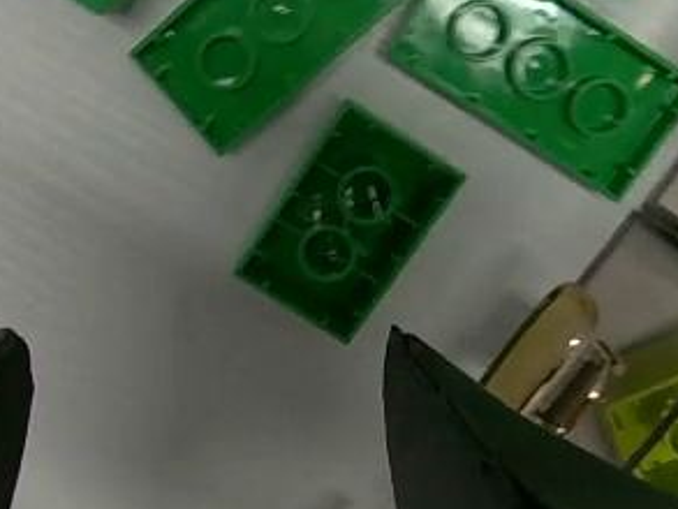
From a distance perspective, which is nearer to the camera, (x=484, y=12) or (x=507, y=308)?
(x=484, y=12)

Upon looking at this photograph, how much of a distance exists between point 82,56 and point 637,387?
154mm

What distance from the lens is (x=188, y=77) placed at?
0.687 feet

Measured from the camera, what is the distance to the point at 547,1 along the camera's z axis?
20.5cm

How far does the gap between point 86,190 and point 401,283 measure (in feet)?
0.272

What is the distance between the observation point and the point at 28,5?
21.1 cm

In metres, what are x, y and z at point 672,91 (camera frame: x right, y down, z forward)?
(0.075, -0.037, 0.214)

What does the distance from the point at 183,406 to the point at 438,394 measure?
0.139m

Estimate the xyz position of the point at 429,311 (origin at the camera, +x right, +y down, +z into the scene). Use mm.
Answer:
(22, 14, 235)

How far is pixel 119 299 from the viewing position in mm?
233

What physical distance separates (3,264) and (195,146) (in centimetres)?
6.0

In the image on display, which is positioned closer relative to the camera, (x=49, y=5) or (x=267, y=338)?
(x=49, y=5)

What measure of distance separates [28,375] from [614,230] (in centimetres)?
14.7

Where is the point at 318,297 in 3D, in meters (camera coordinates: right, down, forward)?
(-0.005, 0.010, 0.213)

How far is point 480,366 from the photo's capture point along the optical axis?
240 millimetres

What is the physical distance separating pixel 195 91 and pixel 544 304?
0.094 meters

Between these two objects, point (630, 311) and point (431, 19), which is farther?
point (630, 311)

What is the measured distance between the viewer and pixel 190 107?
21.1 cm

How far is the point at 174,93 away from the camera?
20.9cm

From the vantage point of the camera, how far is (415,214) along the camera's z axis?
209 mm

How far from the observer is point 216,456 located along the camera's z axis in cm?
24.6
